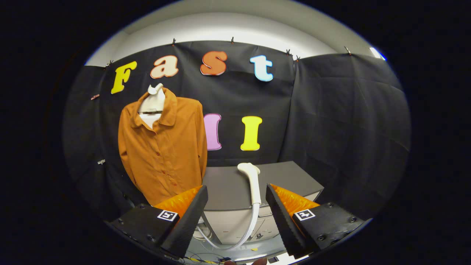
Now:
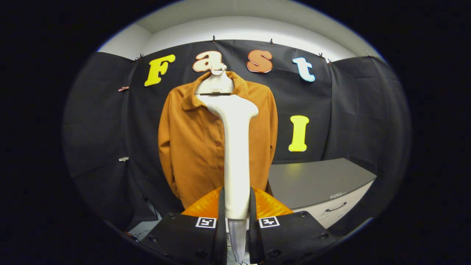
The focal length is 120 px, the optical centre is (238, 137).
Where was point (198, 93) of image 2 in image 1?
[141, 112]
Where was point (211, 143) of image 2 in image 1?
[153, 153]
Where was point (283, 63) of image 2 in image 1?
[238, 64]
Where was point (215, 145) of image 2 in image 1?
[156, 154]
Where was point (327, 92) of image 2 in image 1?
[287, 91]
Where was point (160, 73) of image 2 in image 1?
[123, 80]
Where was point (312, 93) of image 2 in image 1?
[269, 93]
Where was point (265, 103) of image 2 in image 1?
[192, 118]
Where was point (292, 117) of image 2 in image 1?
[244, 118]
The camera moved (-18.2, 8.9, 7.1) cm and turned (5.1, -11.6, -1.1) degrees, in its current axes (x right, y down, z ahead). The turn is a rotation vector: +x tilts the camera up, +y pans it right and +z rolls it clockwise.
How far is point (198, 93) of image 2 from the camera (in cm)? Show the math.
In image 1: (141, 112)
Lens distortion: too large to triangulate
Depth by eye: about 39.2 cm
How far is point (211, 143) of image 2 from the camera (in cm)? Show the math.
In image 1: (153, 153)
Lens distortion: too large to triangulate
Depth by eye: about 40.2 cm
